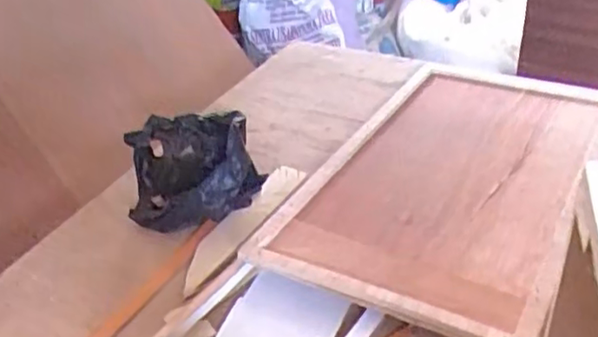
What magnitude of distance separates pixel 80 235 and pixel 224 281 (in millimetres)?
221

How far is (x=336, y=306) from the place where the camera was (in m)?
0.692

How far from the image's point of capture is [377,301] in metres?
0.685

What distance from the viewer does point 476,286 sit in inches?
26.84

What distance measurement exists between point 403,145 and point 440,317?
30.3 cm

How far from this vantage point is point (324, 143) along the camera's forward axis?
3.199 feet

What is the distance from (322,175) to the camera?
0.851 meters

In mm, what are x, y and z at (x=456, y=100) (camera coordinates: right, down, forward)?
(245, -106, 1017)

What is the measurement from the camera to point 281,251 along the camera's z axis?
752 mm

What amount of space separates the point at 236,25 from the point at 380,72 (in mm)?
1205

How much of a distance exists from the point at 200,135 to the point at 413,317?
0.374 metres

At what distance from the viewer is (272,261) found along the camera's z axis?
0.731 metres

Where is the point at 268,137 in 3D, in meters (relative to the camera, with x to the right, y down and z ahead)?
(-0.047, -0.047, 0.992)

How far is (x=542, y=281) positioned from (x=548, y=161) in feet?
0.856

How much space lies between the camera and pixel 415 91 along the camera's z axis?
3.405 feet

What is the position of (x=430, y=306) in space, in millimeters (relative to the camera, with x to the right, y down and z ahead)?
(134, 141, 659)

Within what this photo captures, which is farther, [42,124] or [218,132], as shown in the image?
[42,124]

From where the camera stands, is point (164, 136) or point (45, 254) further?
point (164, 136)

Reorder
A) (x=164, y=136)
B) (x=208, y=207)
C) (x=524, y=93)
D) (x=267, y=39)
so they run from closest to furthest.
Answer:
(x=208, y=207)
(x=164, y=136)
(x=524, y=93)
(x=267, y=39)

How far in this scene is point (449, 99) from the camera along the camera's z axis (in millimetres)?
1018

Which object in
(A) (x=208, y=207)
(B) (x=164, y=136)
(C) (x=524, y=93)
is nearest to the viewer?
(A) (x=208, y=207)

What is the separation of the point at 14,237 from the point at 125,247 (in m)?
0.564
